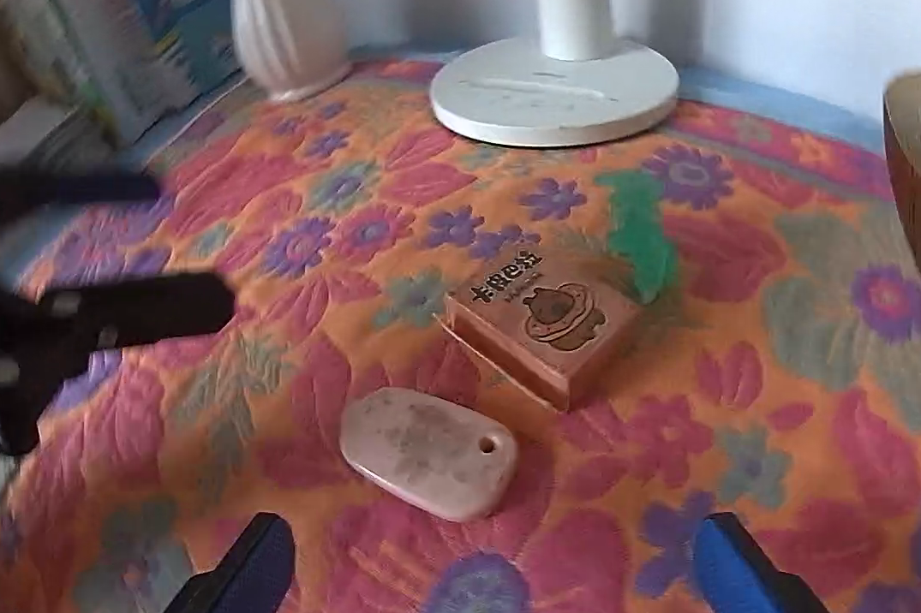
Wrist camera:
width of the pale pink oval case at pixel column 429, row 451 less than 20 mm? Answer in JSON. Answer: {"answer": false}
To get the box at pixel column 538, row 316 onto the pale pink oval case at pixel column 429, row 451, is the required image direction down or up? Answer in JSON. Answer: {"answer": "down"}
